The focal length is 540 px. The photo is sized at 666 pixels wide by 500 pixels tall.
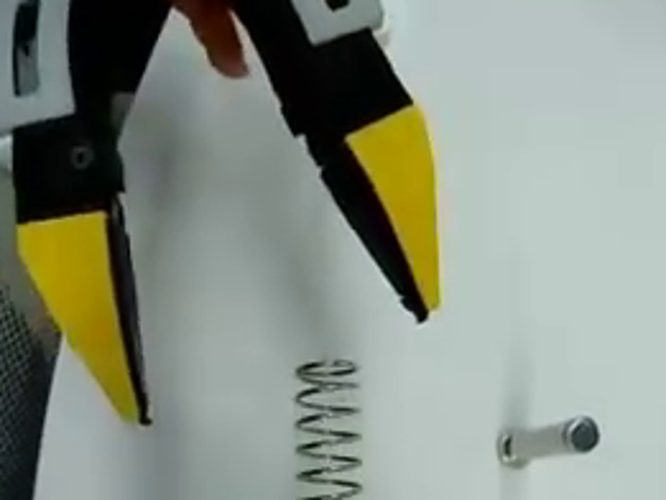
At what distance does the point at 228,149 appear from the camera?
0.810ft

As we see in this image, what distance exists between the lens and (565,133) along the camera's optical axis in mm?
262

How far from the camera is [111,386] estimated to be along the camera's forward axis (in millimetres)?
106

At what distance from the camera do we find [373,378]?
0.670 ft

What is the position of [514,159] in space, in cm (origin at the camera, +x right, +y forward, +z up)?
(8.8, 25.2, 4.5)

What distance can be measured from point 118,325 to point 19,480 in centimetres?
16.0

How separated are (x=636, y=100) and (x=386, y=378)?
0.745ft

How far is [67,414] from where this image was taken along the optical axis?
19.2 cm

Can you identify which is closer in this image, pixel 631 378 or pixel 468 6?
pixel 631 378

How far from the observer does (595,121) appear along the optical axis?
0.27 meters

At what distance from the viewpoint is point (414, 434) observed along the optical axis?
195mm

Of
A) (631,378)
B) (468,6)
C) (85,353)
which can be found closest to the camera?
(85,353)

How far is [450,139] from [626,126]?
0.11 meters

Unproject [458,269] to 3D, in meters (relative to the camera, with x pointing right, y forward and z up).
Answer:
(0.053, 0.226, -0.008)

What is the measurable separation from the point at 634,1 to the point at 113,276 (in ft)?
1.30

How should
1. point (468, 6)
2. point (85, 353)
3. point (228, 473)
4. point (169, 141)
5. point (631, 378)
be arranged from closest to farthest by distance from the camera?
point (85, 353), point (228, 473), point (631, 378), point (169, 141), point (468, 6)

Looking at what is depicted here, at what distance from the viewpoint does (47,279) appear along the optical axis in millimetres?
102

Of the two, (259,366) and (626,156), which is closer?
(259,366)

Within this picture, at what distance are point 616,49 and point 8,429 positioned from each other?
15.65 inches

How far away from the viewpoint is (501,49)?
286mm

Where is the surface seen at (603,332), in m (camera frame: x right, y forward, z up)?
(0.120, 0.217, -0.034)

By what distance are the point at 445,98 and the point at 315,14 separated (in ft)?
0.53

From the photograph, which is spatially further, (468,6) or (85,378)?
(468,6)
